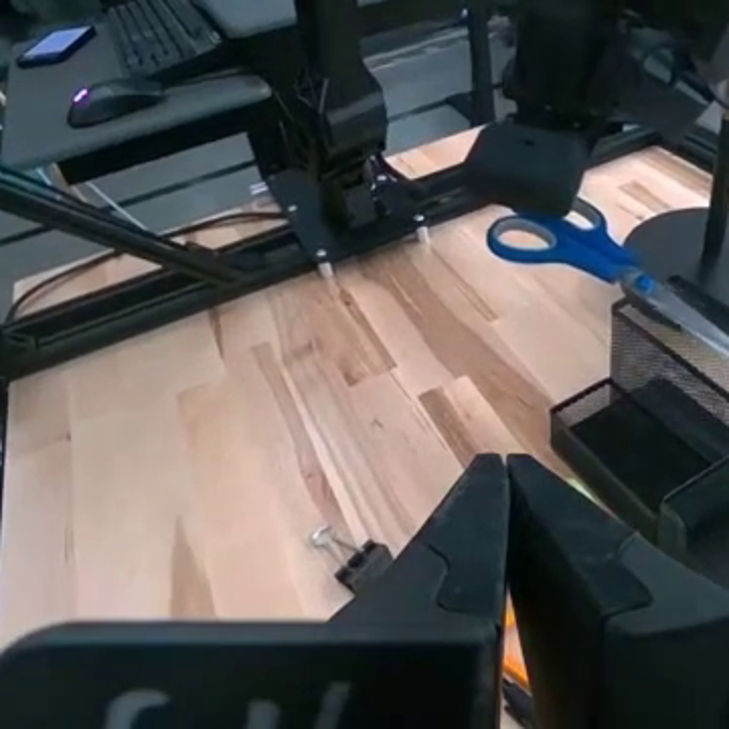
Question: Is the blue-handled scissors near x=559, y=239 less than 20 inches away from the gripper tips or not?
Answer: Yes.

